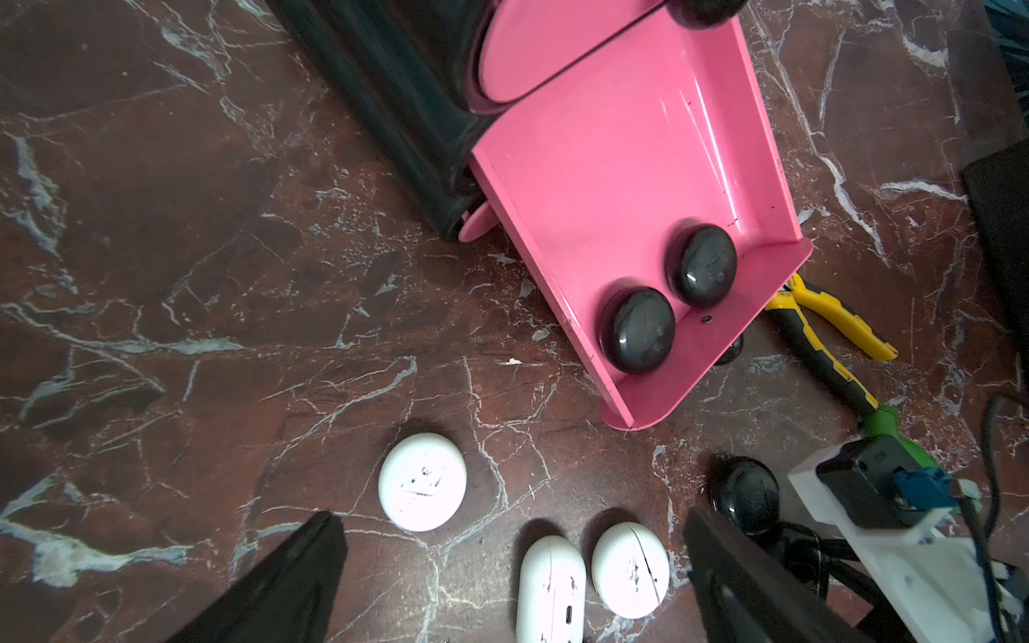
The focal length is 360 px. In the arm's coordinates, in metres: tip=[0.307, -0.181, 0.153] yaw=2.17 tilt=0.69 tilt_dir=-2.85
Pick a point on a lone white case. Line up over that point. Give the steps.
Lone white case: pixel (422, 480)
Where the gripper would land: (462, 450)
Error right in the picture ≈ -0.022 m
Error up in the picture ≈ -0.013 m
Picture right, in the arm's axes = (cos(yaw), sin(yaw)) = (cos(2.17), sin(2.17)) = (-0.564, 0.826)
Picture up, in the arm's axes = (-sin(yaw), cos(yaw)) = (-0.826, -0.564)
Move = error right × picture right + error up × picture up = -0.022 × (-0.564, 0.826) + (-0.013) × (-0.826, -0.564) = (0.023, -0.011) m
New position = tip + move = (0.307, -0.181) + (0.023, -0.011) = (0.330, -0.192) m
Distance to move = √(0.023² + (-0.011)²) = 0.025 m
Already lined up (within 0.02 m)? 0.025 ≥ 0.02, so no
